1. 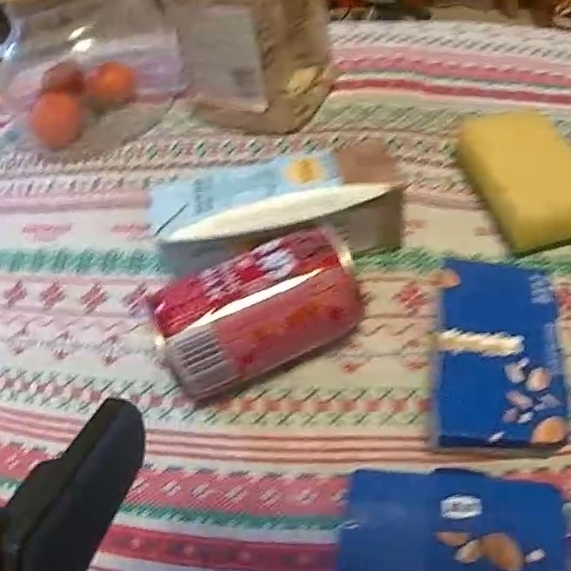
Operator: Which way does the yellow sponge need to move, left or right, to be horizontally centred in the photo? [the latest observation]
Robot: left
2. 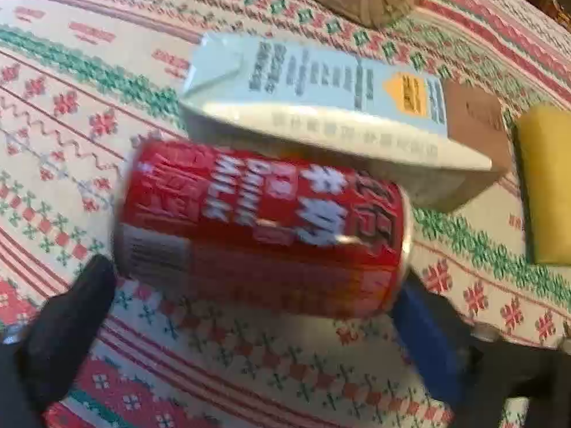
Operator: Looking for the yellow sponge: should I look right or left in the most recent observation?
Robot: right
